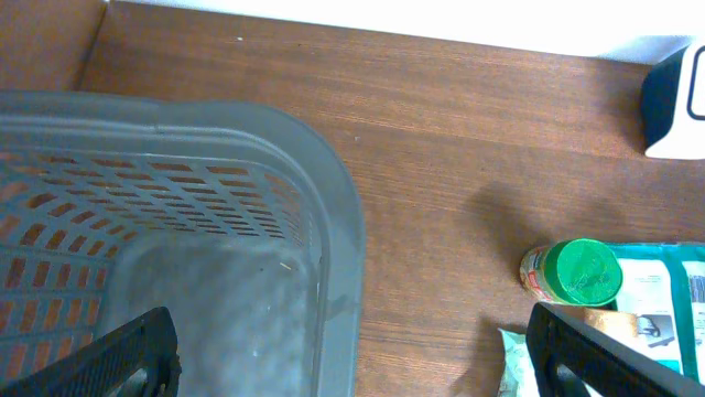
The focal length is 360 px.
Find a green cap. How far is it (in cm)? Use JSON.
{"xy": [584, 270], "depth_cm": 35.3}
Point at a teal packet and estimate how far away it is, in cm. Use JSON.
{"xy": [662, 292], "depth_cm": 41.2}
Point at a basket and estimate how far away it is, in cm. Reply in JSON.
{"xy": [182, 208], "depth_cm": 31.0}
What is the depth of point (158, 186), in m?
0.257
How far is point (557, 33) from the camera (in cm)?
47.6
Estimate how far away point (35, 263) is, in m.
0.307
